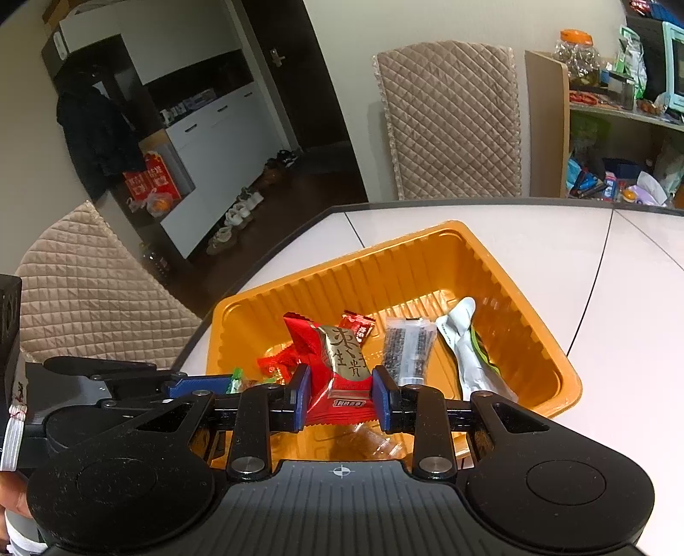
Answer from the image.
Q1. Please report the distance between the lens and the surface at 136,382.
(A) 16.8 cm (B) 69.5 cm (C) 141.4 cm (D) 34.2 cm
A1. (A)

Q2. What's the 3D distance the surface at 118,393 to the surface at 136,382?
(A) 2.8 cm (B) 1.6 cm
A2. (B)

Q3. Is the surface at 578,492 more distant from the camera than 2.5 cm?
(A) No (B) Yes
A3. (B)

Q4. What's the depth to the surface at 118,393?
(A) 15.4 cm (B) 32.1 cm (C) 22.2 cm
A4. (A)

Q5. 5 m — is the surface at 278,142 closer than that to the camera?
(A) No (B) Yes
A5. (B)

